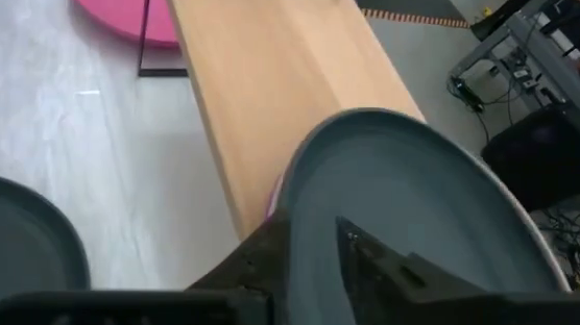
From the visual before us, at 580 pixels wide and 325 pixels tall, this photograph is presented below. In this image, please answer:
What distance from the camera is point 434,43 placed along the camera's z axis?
2129mm

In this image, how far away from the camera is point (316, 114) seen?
234 mm

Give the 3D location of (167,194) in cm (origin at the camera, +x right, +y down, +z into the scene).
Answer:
(-11.6, 3.0, 31.3)

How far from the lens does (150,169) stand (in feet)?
1.039

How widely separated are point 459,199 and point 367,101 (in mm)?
96

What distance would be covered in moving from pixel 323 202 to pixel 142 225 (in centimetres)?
18.0

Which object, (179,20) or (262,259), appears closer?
(262,259)

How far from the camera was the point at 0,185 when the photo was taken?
23.3cm

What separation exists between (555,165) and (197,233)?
85.26 inches

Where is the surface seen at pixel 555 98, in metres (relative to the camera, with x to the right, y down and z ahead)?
(1.403, -0.340, 1.830)

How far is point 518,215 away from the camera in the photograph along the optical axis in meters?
0.223

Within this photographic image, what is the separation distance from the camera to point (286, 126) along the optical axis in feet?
0.708

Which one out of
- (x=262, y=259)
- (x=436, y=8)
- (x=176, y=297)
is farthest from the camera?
(x=436, y=8)

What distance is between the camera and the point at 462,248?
218 mm

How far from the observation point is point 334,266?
0.585 feet

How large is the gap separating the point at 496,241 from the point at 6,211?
339 millimetres

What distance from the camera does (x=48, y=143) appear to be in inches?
11.21

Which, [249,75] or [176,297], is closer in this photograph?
[176,297]

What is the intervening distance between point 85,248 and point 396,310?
27.5 cm

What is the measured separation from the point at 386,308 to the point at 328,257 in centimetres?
11.3

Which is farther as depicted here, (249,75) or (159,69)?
(159,69)

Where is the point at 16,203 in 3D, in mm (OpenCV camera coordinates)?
(-201, 30, 236)

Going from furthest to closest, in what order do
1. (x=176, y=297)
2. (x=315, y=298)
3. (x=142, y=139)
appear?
(x=142, y=139) → (x=315, y=298) → (x=176, y=297)
